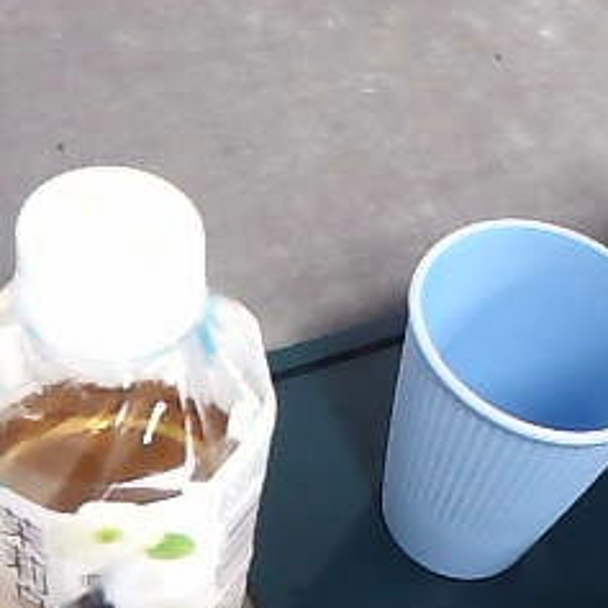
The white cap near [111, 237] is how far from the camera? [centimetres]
Approximately 19.7 cm.

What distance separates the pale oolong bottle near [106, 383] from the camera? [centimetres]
Approximately 20.8 cm.

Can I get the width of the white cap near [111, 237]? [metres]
Approximately 0.031 m.

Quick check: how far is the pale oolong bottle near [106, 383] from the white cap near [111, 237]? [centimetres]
Approximately 2.8 cm.

